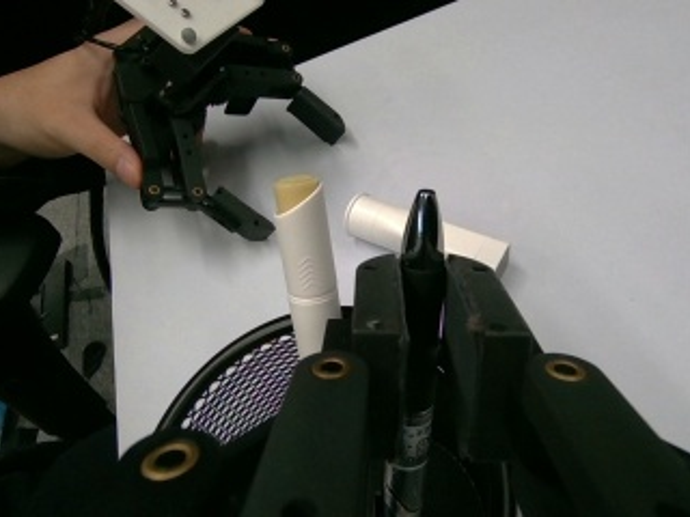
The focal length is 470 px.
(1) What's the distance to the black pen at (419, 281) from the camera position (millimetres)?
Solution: 93 mm.
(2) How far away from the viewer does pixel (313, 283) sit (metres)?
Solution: 0.093 m.
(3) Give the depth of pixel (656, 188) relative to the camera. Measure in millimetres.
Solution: 247 mm.
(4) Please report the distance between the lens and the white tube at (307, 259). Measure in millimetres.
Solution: 94 mm.
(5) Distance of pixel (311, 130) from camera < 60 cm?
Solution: Yes.
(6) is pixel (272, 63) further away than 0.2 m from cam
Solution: Yes.
